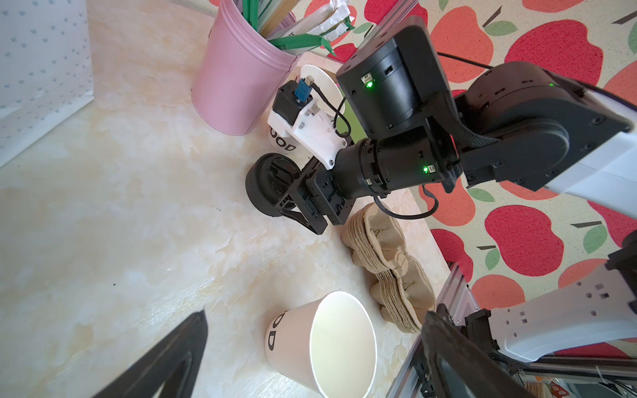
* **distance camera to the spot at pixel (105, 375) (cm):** 18.6
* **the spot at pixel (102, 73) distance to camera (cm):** 27.2
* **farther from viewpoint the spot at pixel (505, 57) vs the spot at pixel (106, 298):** spot at pixel (505, 57)
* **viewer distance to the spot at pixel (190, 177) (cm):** 29.2
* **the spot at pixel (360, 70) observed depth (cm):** 15.5
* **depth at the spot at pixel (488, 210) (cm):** 63.3
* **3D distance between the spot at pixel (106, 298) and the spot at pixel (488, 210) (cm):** 81.3
